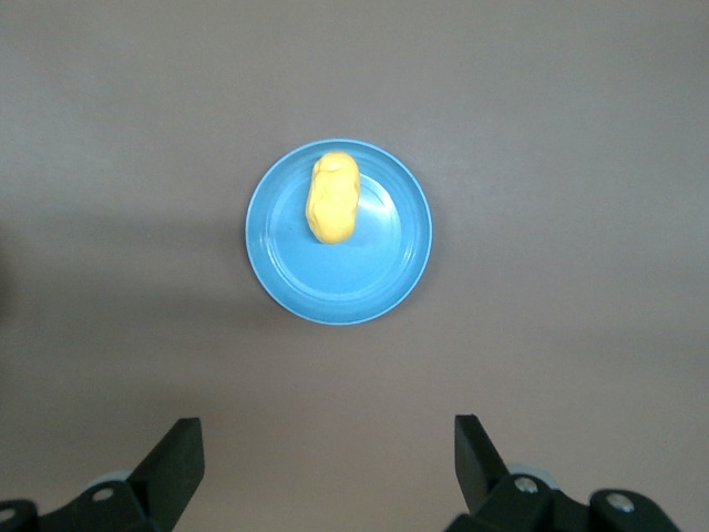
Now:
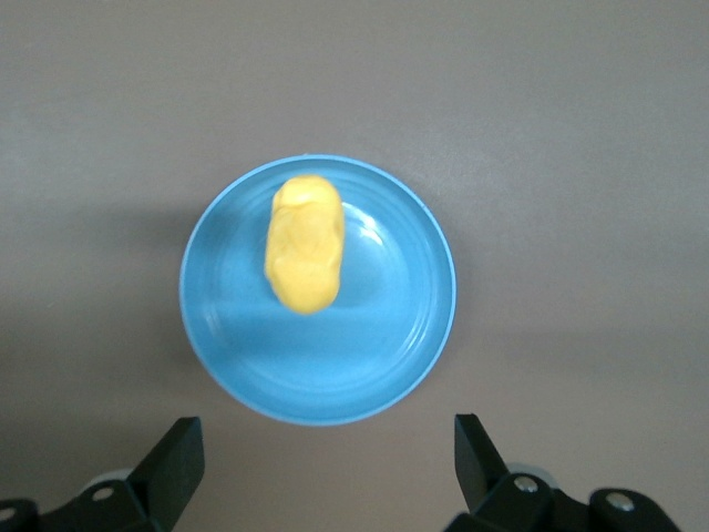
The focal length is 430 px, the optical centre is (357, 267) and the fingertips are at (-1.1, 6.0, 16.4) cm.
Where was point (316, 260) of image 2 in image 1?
[342, 206]
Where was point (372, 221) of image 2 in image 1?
[378, 186]
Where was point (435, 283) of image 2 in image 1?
[418, 230]
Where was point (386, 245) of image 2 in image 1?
[386, 206]
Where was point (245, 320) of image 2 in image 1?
[287, 249]
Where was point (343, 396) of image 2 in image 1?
[350, 308]
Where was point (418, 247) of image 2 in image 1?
[407, 206]
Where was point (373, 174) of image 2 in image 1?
[380, 154]
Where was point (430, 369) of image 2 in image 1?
[411, 291]
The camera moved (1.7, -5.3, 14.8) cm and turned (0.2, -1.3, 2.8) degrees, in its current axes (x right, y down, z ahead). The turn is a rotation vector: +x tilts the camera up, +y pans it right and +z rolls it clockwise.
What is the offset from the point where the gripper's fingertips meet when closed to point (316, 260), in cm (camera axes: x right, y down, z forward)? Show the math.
Same point in image 1: (342, 206)
Lens distortion: small
Without the rotation = (342, 206) rotated by (-0.2, 1.3, -2.8) degrees = (349, 208)
Shift in y = 208 - 260 = -52 px
Pixels from centre = 208 - 267 = -59 px
Depth = (focal length * move down - pixels from centre * move ahead) / shift = (430 * (-5.3) - (-59) * 14.8) / (-52) = (-2279 - (-873.2)) / (-52) = -1405.8 / (-52) = 27.0 cm
Right of the camera = (x - centre x) * depth / focal length = (316 - 357) * 27.0 / 430 = -2.6 cm
Down from the camera = (y - centre y) * depth / focal length = (260 - 267) * 27.0 / 430 = -0.4 cm
From the fingertips = (right, down, depth) - fingertips = (-2.6, -0.4, 27.0) - (-1.1, 6.0, 16.4) = (-1.5, -6.4, 10.6) cm
Would closing now pinch that exact spot? no
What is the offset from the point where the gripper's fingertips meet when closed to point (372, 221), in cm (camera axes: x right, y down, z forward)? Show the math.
Same point in image 1: (378, 186)
Lens distortion: small
Without the rotation = (378, 186) rotated by (-0.2, 1.3, -2.8) degrees = (384, 186)
Shift in y = 186 - 221 = -35 px
Pixels from centre = 186 - 267 = -81 px
Depth = (focal length * move down - pixels from centre * move ahead) / shift = (430 * (-5.3) - (-81) * 14.8) / (-35) = (-2279 - (-1198.8)) / (-35) = -1080.2 / (-35) = 30.9 cm
Right of the camera = (x - centre x) * depth / focal length = (372 - 357) * 30.9 / 430 = 1.1 cm
Down from the camera = (y - centre y) * depth / focal length = (221 - 267) * 30.9 / 430 = -3.3 cm
From the fingertips = (right, down, depth) - fingertips = (1.1, -3.3, 30.9) - (-1.1, 6.0, 16.4) = (2.2, -9.3, 14.5) cm
Would closing now pinch that exact spot? no
